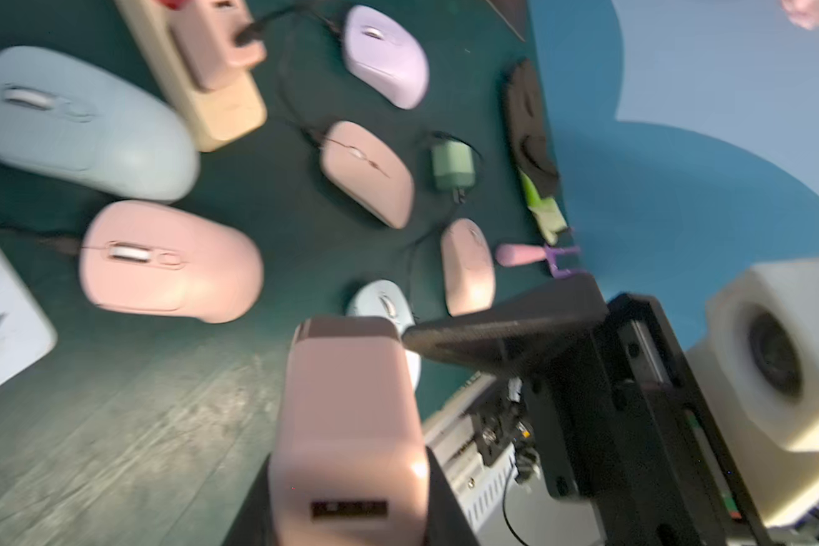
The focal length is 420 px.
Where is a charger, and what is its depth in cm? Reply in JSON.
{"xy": [211, 20], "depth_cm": 21.4}
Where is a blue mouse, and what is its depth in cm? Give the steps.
Pixel: (65, 121)
Edges: (70, 181), (102, 70)
Apparent span = √((102 - 70)² + (181 - 70)²) = 116 px
Physical span ≈ 5.5 cm
Depth = focal length × physical span / apparent span = 420 × 5.5 / 116 = 19.9 cm
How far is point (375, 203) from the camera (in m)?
0.357
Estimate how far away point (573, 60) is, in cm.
67.0
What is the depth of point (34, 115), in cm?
19.9
